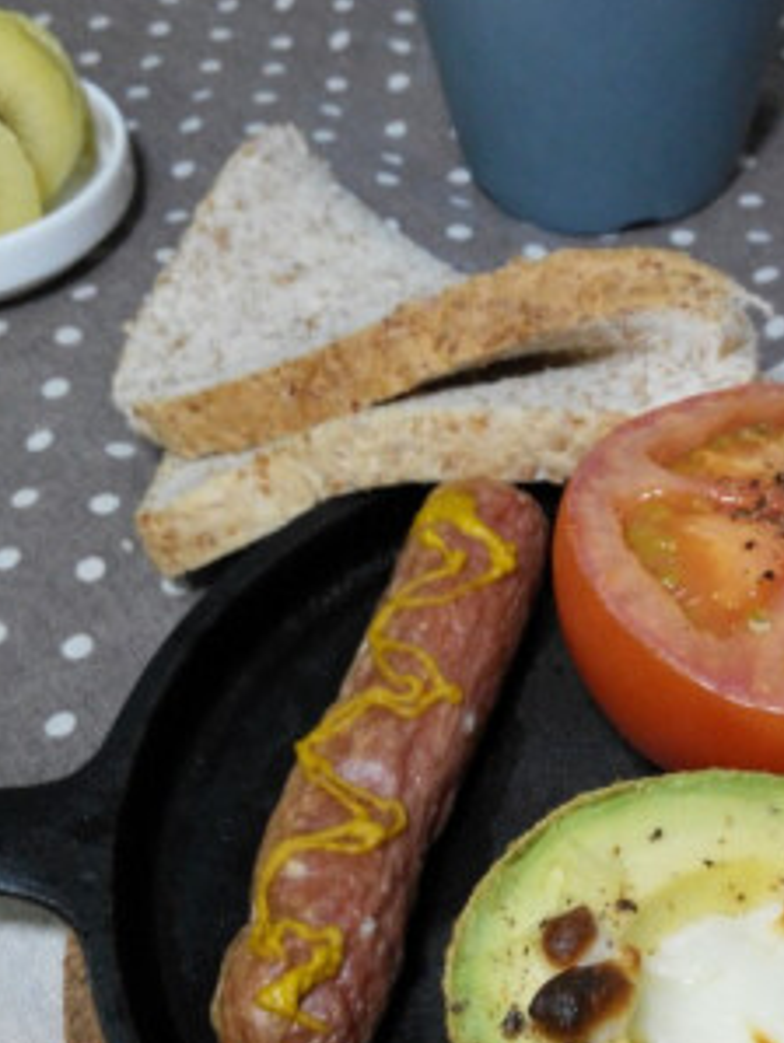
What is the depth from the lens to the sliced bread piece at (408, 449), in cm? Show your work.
Edge pixels: (139, 535), (759, 352)
Real size across the view ≈ 10.3 cm
Size in pixels = sqrt((759 - 139)^2 + (535 - 352)^2) = 646 px
Focal length ≈ 1520 px
Depth = focal length * real size / size in pixels = 1520 * 10.3 / 646 = 24.2 cm
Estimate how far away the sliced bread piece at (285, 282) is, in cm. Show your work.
Edge pixels: (115, 408), (423, 247)
Real size across the view ≈ 6.5 cm
Size in pixels = sqrt((423 - 115)^2 + (408 - 247)^2) = 348 px
Depth = focal length * real size / size in pixels = 1520 * 6.5 / 348 = 28.4 cm
